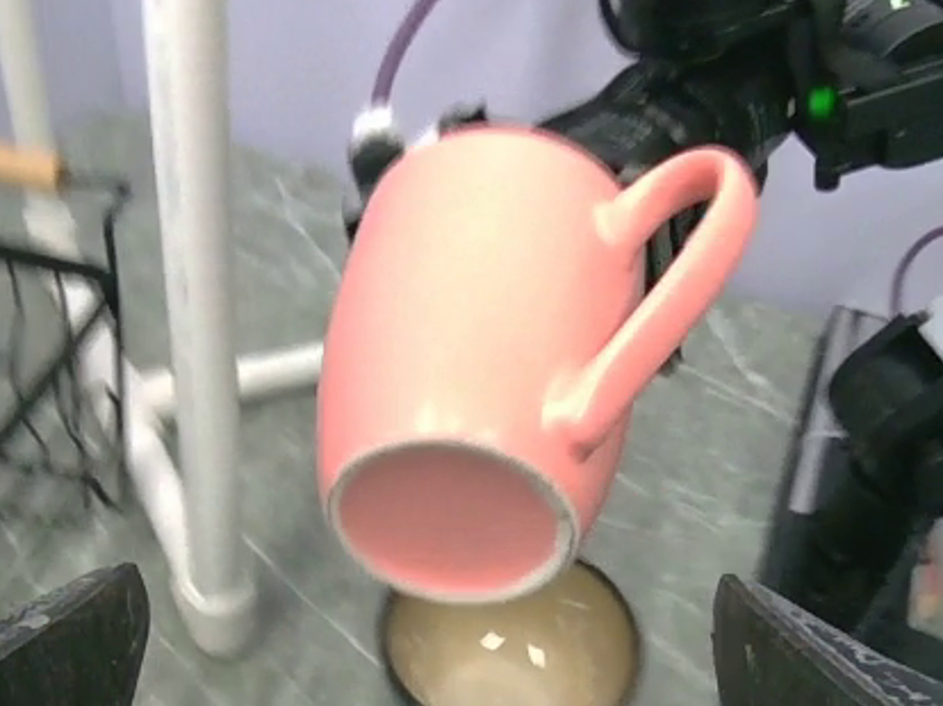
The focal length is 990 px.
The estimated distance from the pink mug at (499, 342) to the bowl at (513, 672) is 12.8 in.
